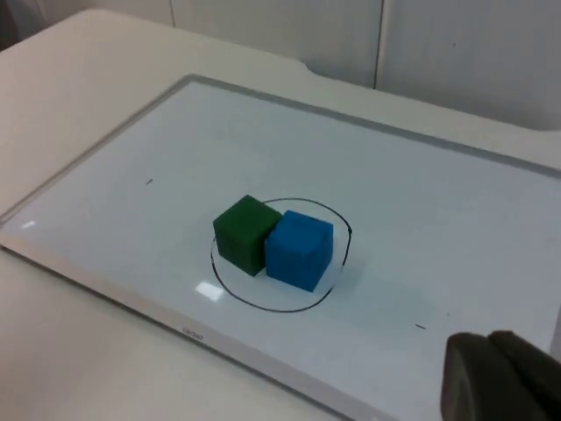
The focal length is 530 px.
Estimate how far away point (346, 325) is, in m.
0.49
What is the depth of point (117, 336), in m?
0.50
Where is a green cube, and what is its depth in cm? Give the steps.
Position in the image: (242, 228)
Edge pixels: (229, 261), (261, 204)
Apparent size = √((261 − 229)² + (261 − 204)²) = 65 px
Physical size ≈ 6.8 cm
Depth = focal length × physical size / apparent size = 530 × 6.8 / 65 = 55.4 cm
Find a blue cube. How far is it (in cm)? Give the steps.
Position in the image: (299, 246)
Edge pixels: (286, 282), (310, 217)
Apparent size = √((310 − 286)² + (282 − 217)²) = 69 px
Physical size ≈ 6.8 cm
Depth = focal length × physical size / apparent size = 530 × 6.8 / 69 = 52.2 cm
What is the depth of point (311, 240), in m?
0.50
